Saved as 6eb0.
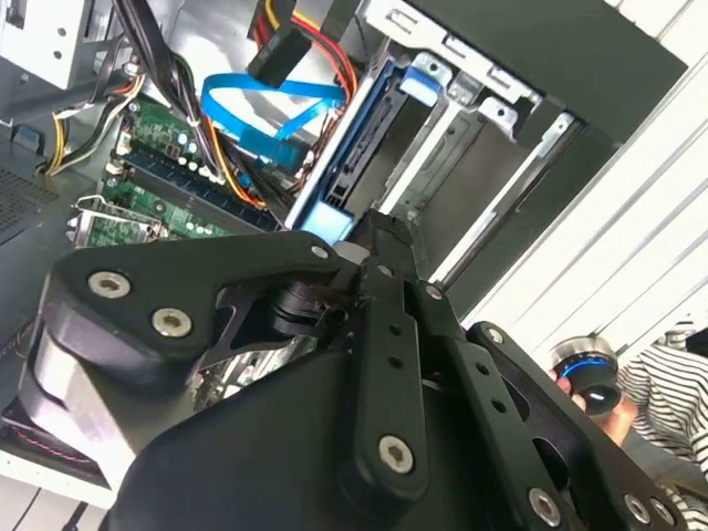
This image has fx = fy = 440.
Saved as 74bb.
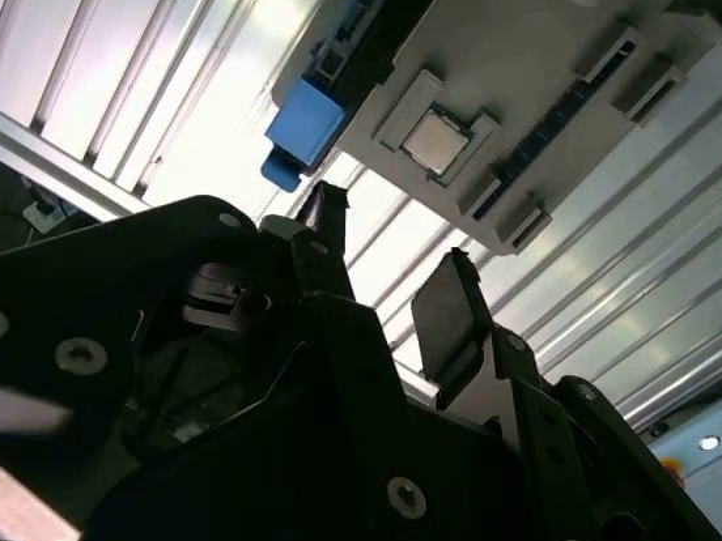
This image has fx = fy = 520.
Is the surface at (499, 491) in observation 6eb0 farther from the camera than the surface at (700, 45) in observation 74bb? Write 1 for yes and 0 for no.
0
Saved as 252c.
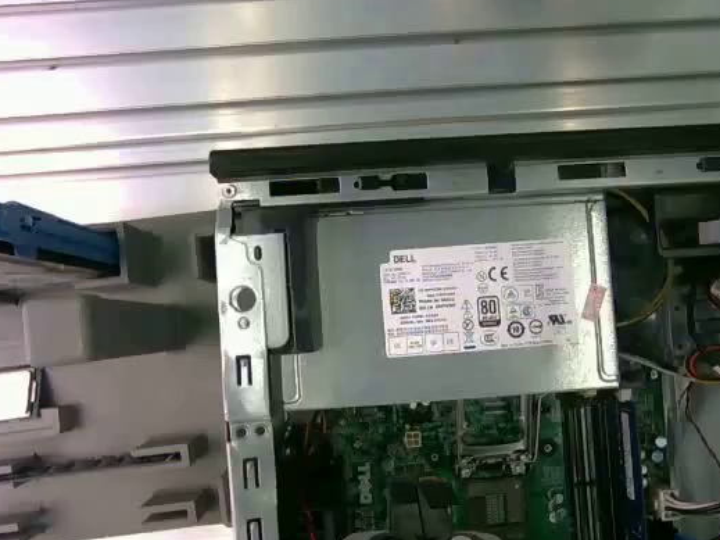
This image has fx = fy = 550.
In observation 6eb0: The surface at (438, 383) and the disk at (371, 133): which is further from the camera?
The disk at (371, 133)
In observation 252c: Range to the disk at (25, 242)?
25 cm
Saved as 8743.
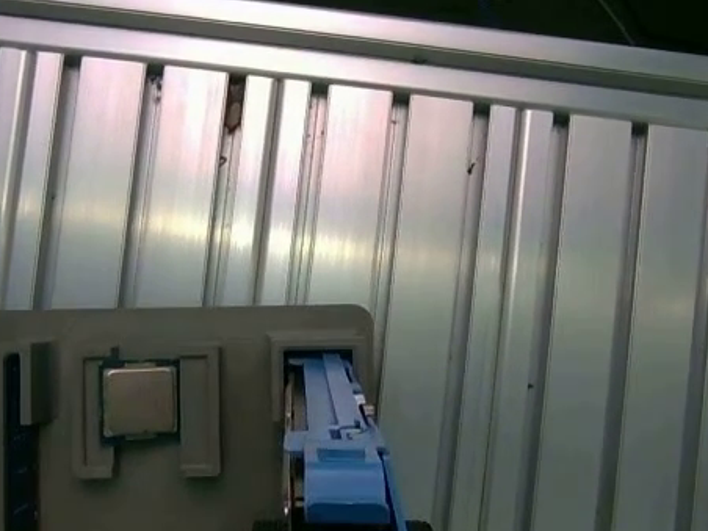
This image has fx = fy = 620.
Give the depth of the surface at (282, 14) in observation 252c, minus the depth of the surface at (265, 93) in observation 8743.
9 cm
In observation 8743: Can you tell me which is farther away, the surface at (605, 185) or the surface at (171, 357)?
The surface at (605, 185)
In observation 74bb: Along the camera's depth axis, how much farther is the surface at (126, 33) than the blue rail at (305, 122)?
14 cm
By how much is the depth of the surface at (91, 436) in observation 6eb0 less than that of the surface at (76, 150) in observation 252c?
32 cm
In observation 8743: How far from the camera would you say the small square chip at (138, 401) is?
27 cm
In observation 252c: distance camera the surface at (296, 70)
39 cm
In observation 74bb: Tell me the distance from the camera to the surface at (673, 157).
36 cm
